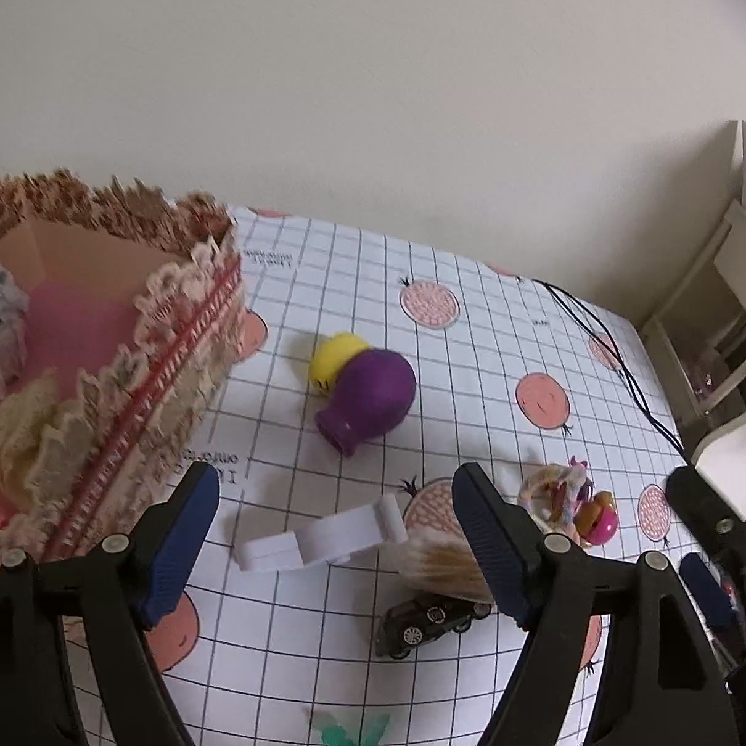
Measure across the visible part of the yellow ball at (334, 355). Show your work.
True span: about 4.4 cm
Edges: (309, 381), (355, 335)
Span in the image = sqrt((355 - 309)^2 + (381 - 335)^2) = 65 px
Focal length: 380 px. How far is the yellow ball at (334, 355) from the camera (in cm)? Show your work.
Distance = focal length * true span / span in the image = 380 * 4.4 / 65 = 25.7 cm
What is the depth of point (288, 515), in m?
0.22
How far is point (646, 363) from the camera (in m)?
0.40
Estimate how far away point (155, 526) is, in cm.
7.8
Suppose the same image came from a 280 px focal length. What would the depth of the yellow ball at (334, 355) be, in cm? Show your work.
Distance = focal length * true span / span in the image = 280 * 4.4 / 65 = 19.0 cm
